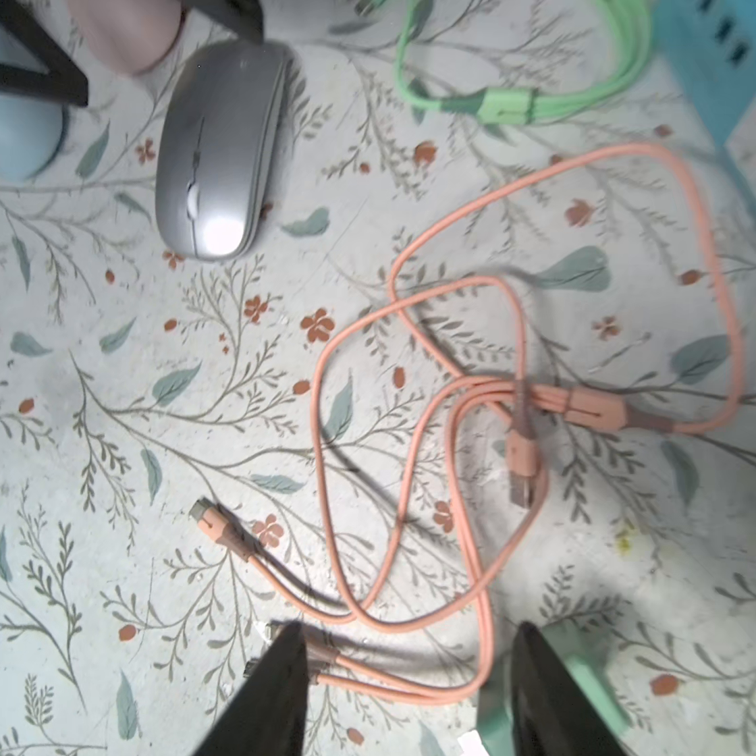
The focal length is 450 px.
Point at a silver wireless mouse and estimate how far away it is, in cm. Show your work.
Pixel: (225, 108)
Endpoints: (160, 136), (271, 157)
Size in the image = sqrt((271 - 160)**2 + (157 - 136)**2) = 113 px
Actual size ~ 5.9 cm
Depth = focal length * actual size / size in the image = 450 * 5.9 / 113 = 23.5 cm
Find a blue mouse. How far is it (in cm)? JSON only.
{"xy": [9, 127], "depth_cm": 25.2}
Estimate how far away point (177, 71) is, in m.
0.26
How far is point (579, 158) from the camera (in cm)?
20.4
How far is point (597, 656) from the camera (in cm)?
18.5
